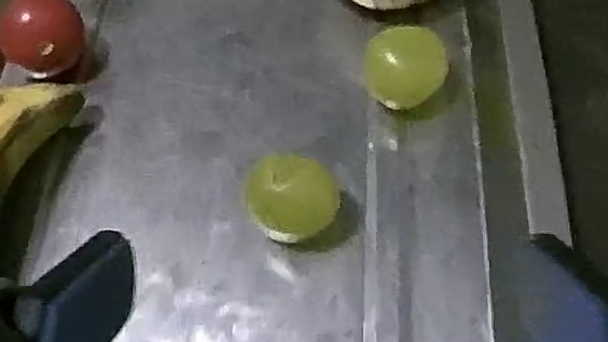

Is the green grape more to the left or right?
right

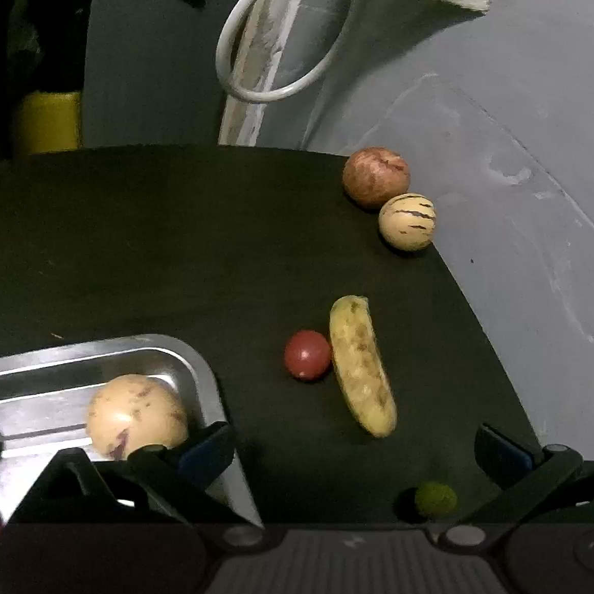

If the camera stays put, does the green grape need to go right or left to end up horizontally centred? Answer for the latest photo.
left

